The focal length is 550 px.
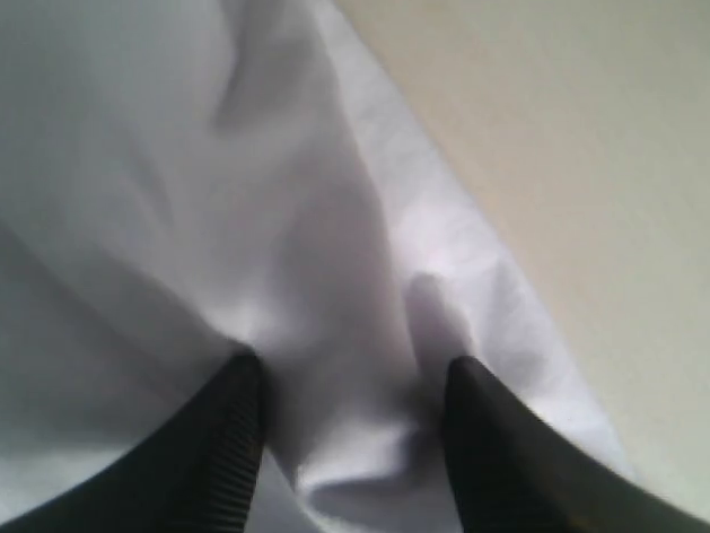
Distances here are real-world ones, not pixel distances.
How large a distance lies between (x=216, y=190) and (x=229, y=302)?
0.02m

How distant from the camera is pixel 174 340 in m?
0.11

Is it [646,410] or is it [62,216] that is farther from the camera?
[646,410]

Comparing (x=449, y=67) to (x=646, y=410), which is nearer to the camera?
(x=449, y=67)

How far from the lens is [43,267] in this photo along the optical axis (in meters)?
0.11

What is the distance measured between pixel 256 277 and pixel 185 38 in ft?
0.16

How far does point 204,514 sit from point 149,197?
0.196 feet

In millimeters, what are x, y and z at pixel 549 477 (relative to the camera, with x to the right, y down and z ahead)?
(26, 28, 76)

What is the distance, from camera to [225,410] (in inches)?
3.66

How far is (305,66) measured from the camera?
0.358ft

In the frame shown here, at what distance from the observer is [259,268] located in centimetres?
11.4

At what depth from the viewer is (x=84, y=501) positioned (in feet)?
0.22

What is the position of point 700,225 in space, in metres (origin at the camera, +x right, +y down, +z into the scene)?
(0.083, -0.010, 0.136)

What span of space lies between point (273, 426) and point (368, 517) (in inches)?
1.12

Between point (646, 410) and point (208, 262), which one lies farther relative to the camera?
point (646, 410)

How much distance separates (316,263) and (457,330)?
34 mm

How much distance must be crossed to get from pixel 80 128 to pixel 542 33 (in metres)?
0.10

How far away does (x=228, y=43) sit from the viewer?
0.11m

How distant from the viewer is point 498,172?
0.412 ft

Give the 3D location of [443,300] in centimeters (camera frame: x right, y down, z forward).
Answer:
(1.9, 0.7, 12.1)

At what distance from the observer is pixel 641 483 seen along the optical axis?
5.70 inches
